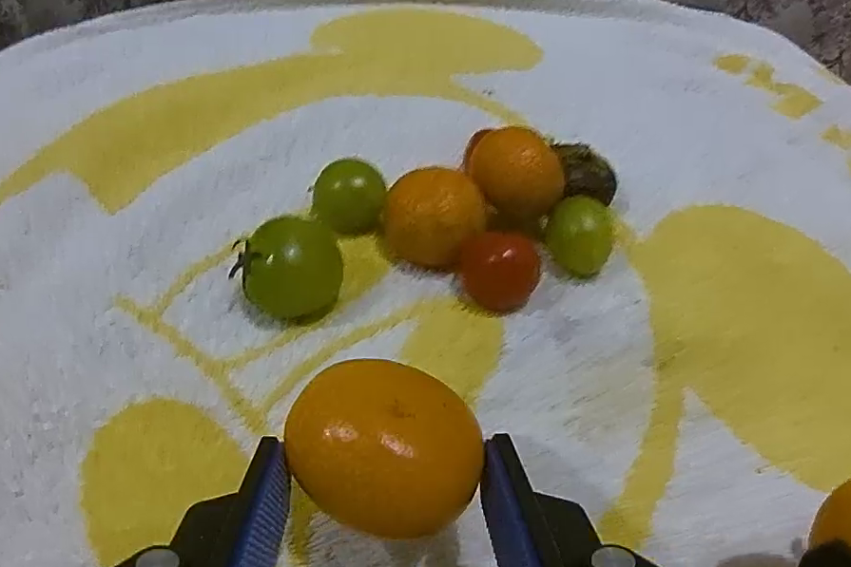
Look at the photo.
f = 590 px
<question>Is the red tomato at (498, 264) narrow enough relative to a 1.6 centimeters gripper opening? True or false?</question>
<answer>False.</answer>
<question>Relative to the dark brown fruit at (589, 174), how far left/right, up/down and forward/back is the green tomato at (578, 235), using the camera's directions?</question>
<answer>Left 1.4 centimeters; down 2.9 centimeters; back 2.4 centimeters.</answer>
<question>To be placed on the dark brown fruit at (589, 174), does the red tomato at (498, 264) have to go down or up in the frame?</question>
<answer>Up.</answer>
